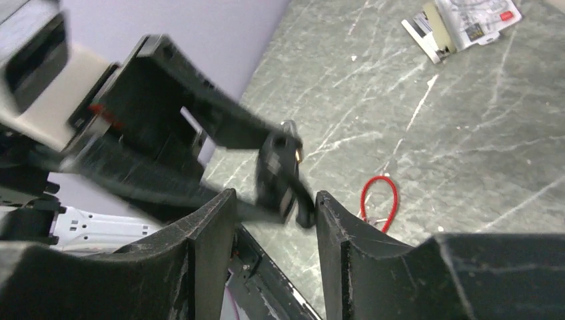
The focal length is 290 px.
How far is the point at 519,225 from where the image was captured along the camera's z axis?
1.096 ft

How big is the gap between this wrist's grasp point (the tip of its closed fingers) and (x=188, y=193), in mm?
55

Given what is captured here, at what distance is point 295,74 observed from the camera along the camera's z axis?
2.282ft

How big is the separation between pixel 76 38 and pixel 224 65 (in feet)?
1.092

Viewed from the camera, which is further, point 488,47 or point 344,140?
point 344,140

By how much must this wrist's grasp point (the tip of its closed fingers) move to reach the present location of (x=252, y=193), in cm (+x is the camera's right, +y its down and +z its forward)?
(-7.8, 6.3, 53.0)

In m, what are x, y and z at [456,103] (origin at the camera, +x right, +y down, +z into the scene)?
(0.248, -0.082, 0.421)

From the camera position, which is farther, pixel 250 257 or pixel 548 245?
pixel 250 257

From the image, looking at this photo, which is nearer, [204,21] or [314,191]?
[314,191]

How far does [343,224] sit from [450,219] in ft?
1.171

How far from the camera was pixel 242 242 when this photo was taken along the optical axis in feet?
2.102

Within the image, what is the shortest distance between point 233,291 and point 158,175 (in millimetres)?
538

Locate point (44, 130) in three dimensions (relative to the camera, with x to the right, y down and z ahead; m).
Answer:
(-0.122, -0.014, 0.144)

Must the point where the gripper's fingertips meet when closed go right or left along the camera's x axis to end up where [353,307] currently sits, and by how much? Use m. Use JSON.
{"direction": "right", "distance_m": 0.021}

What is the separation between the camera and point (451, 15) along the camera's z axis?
0.459m

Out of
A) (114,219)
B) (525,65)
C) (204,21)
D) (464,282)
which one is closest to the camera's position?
(464,282)

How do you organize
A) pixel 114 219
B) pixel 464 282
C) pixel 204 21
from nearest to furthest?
1. pixel 464 282
2. pixel 114 219
3. pixel 204 21

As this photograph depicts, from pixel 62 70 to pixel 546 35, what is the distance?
51.5cm

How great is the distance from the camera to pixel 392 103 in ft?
1.624

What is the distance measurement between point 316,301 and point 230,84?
1.992ft

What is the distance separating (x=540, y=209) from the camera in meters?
0.326

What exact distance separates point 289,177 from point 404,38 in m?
0.449

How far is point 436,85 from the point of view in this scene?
451 mm

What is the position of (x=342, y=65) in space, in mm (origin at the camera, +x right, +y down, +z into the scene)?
(114, -192, 597)

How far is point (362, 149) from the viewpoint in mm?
508

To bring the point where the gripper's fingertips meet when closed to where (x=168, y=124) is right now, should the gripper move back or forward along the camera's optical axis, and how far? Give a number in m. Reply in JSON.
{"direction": "forward", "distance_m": 0.050}

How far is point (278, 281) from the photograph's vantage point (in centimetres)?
55.0
